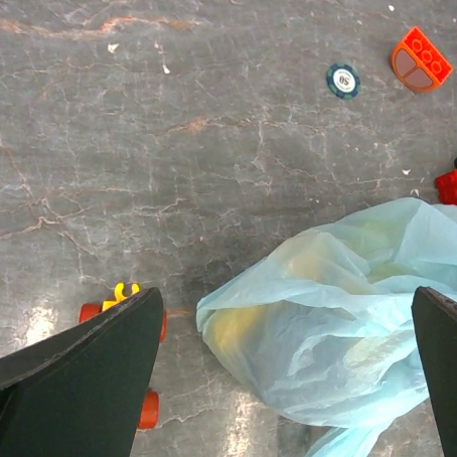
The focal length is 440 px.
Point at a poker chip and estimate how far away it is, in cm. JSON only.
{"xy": [343, 80], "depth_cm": 46.5}
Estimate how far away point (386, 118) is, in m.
0.483
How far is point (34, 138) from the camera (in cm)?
34.2
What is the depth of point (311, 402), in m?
0.290
